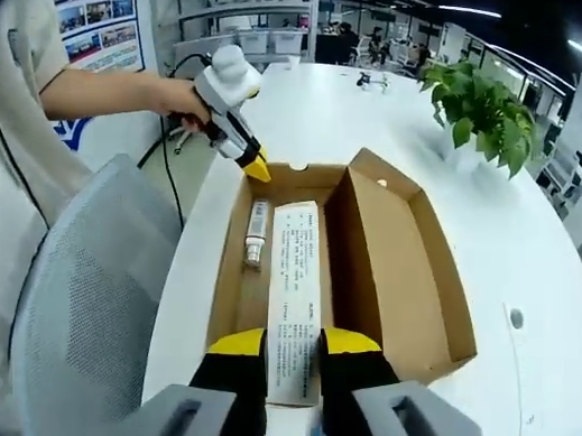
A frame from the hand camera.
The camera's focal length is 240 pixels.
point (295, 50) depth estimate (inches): 72.3
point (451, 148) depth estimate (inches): 20.4
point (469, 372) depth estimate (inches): 8.2
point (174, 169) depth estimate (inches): 69.8
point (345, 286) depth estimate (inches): 11.6
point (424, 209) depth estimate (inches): 14.3
